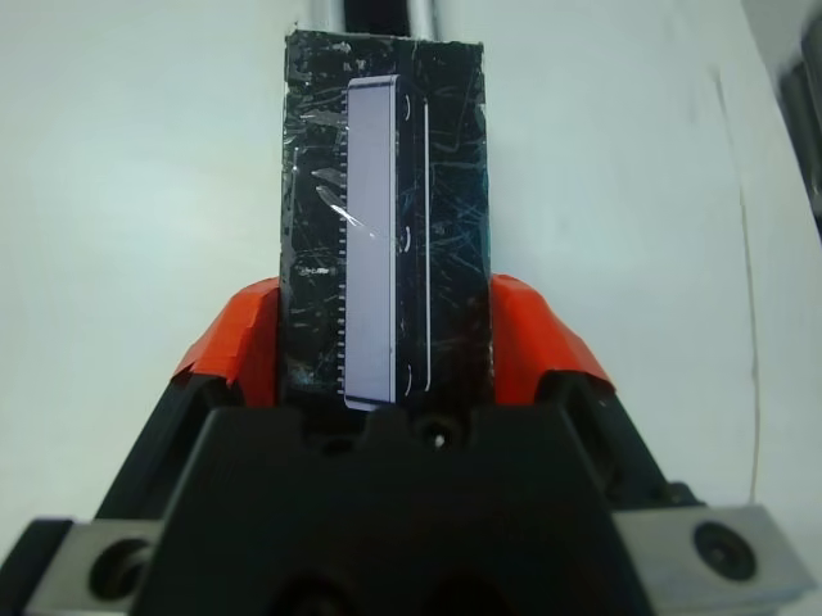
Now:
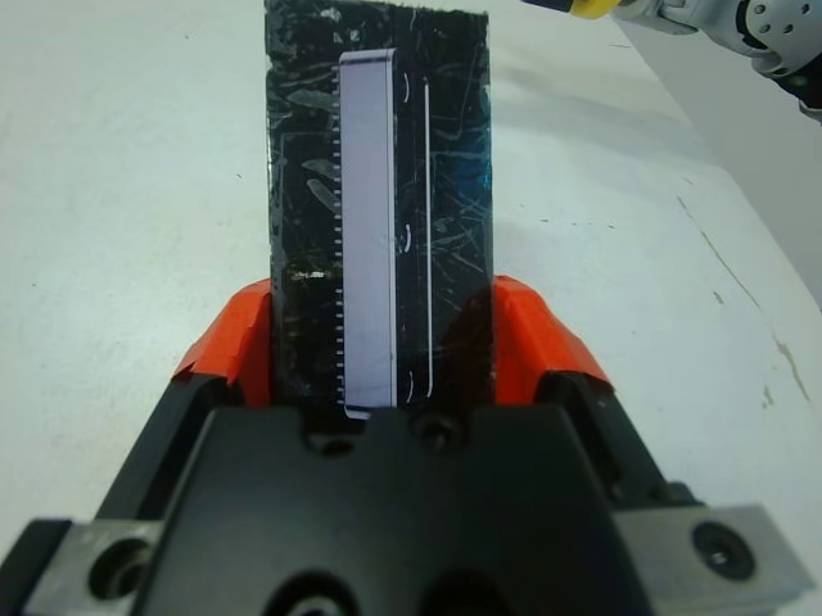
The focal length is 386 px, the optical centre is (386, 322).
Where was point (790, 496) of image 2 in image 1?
[682, 179]
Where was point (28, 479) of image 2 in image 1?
[167, 180]
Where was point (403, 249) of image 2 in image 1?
moved
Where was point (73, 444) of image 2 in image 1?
[188, 159]
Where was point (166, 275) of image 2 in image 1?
[208, 40]
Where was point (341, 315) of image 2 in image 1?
moved
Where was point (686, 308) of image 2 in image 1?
[634, 50]
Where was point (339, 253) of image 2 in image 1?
moved
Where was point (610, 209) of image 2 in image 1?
out of view
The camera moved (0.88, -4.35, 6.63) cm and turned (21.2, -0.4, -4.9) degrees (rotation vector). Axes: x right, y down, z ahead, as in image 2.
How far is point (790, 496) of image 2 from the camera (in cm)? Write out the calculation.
Match in image 1: (682, 179)
Lens distortion: too large to triangulate
Depth: about 12.3 cm
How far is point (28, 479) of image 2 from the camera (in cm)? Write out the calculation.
Match in image 1: (167, 180)
Lens distortion: small
With the camera's turn undone = (167, 180) rotated by (-21.2, 0.4, 4.9) degrees = (192, 312)
Parallax in y = 312 - 479 = -167 px
Pixels from centre = 312 - 322 = -10 px
Depth = (focal length * move down - pixels from centre * move ahead) / parallax = (386 * (-4.35) - (-10) * 6.63) / (-167) = (-1679.1 - (-66.3)) / (-167) = -1612.8 / (-167) = 9.7 cm
